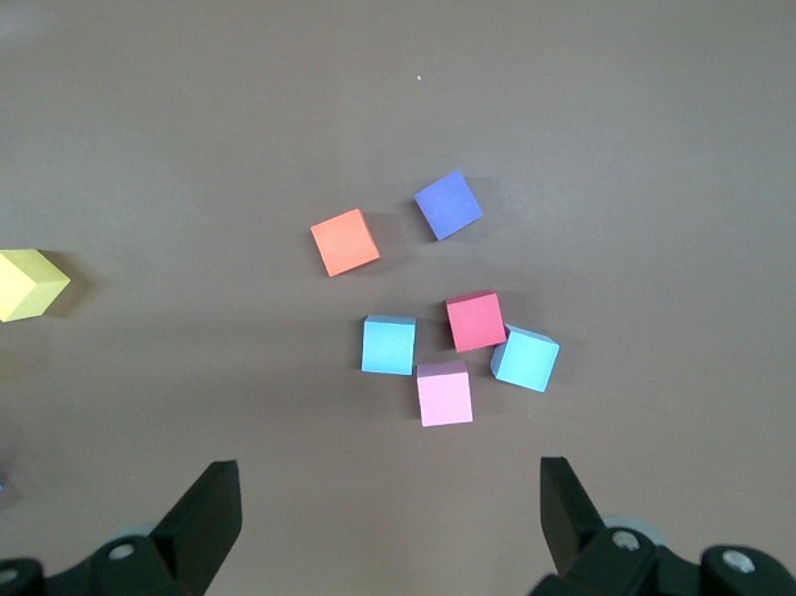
Would the orange block at [346, 246] need to move right to be level horizontally with the gripper, the gripper staying put? Return JSON.
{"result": true}
Imagine someone sliding the light blue block at [524, 358] over to the orange block at [346, 246]. Right or left, in the image? Return JSON.
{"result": "left"}
Moving the orange block at [346, 246] horizontally to reach the red block at [475, 313]: right or left? Return JSON.
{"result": "right"}
